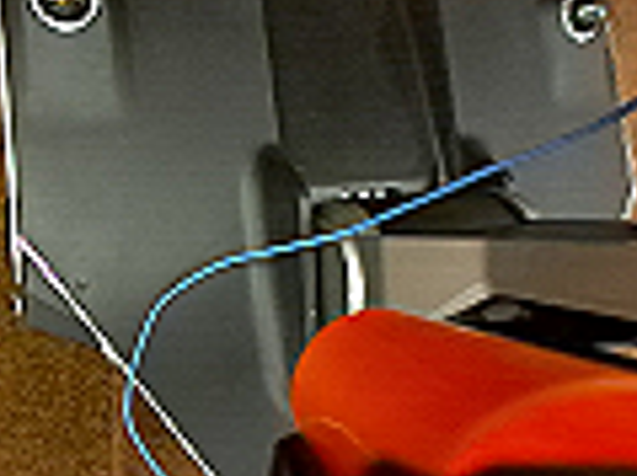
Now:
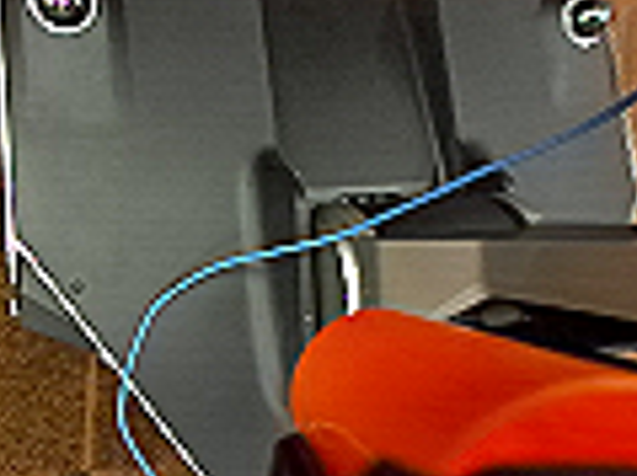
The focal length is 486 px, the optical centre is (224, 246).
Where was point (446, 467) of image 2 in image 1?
on the gripper
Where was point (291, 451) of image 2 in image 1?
on the gripper
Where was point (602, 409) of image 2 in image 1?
on the gripper
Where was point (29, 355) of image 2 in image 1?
out of view
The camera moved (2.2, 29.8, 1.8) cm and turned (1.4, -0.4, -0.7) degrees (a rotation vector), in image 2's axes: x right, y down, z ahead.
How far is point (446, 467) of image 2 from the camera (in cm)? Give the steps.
In image 1: it moves with the camera, so can't triangulate
Estimated depth ≈ 8.9 cm
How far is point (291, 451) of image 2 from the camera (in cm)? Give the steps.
In image 1: it moves with the camera, so can't triangulate
Estimated depth ≈ 12.8 cm
